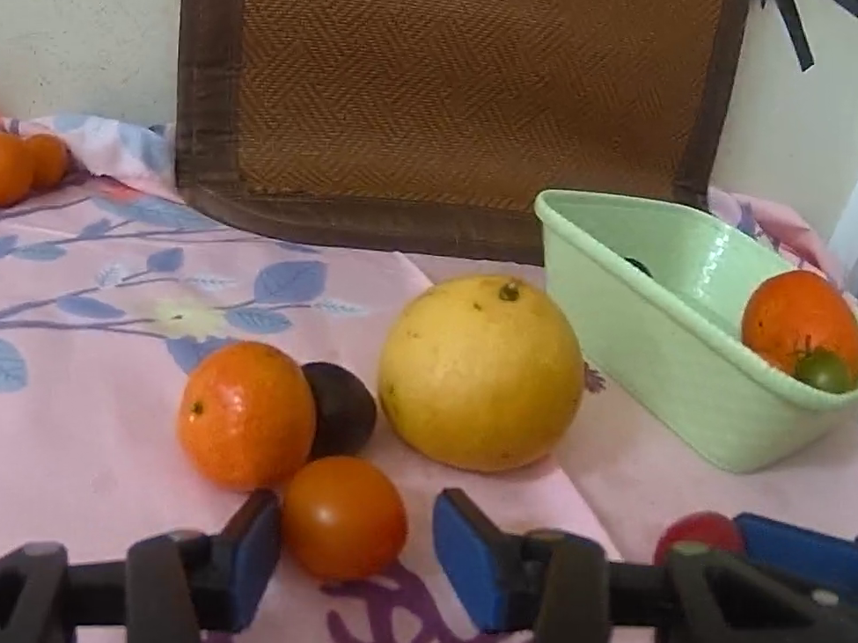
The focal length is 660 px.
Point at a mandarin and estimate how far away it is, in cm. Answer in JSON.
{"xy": [245, 412], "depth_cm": 15.9}
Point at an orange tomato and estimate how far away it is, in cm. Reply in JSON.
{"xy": [343, 519], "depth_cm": 14.8}
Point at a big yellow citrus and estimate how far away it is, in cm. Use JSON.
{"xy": [481, 373], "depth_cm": 17.9}
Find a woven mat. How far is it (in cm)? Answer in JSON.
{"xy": [466, 4], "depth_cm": 35.1}
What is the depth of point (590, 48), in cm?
37.6
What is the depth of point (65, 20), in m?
0.319
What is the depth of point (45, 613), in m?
0.074
